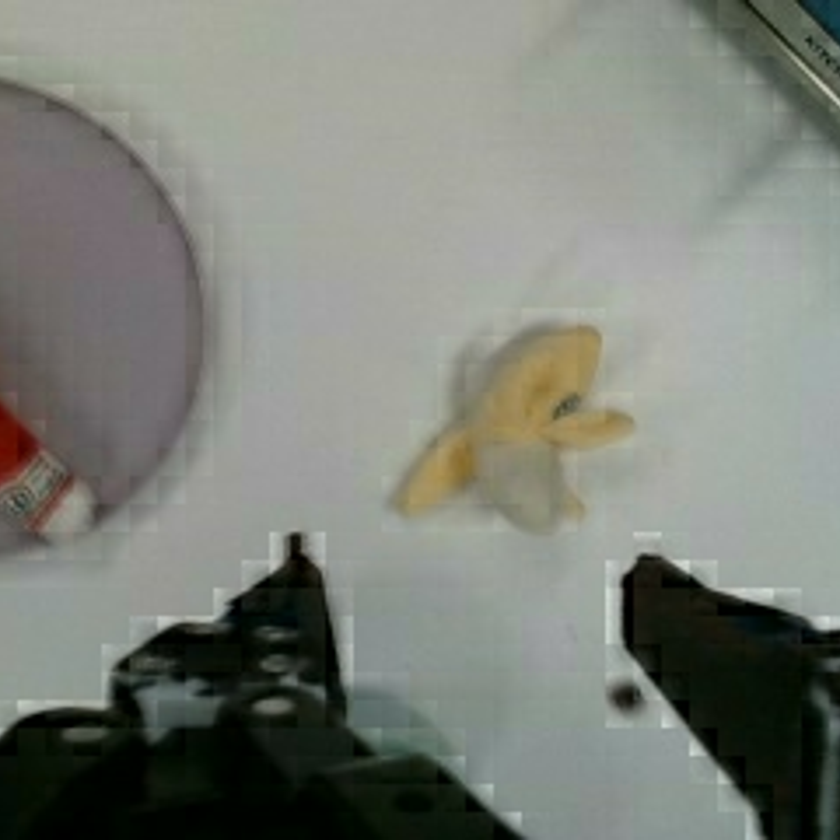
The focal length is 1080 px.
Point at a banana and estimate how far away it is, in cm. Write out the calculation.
Location: (519, 428)
Edges: (486, 506), (599, 333)
Apparent size = sqrt((599 - 486)^2 + (506 - 333)^2) = 207 px
Physical size: about 10.7 cm
Depth = focal length * physical size / apparent size = 1080 * 10.7 / 207 = 55.8 cm
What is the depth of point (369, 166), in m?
0.563
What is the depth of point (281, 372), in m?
0.561
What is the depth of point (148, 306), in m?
0.558
